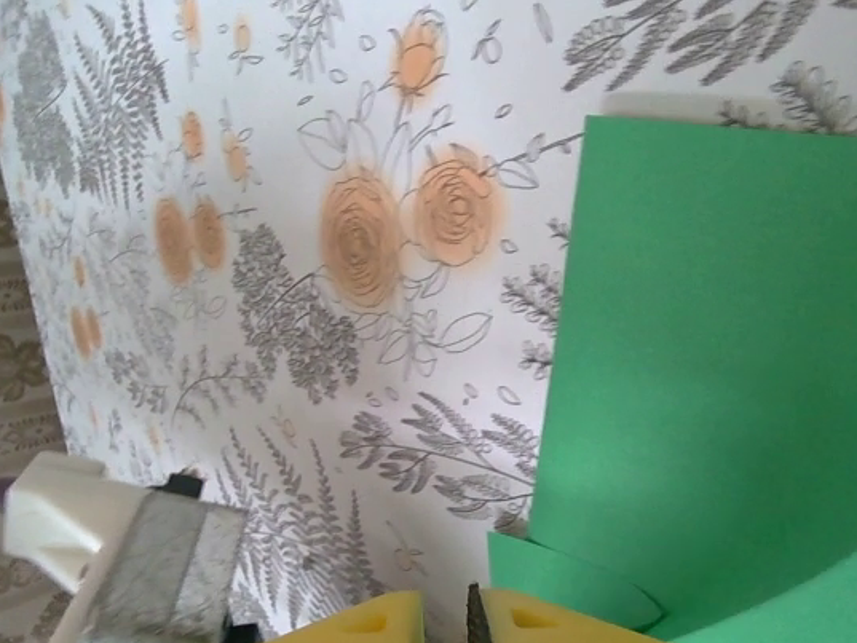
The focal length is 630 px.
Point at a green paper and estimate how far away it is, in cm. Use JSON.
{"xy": [747, 404], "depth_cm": 11.2}
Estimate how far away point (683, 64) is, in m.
0.109
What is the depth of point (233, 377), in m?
0.276
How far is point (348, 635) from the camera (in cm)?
7.4
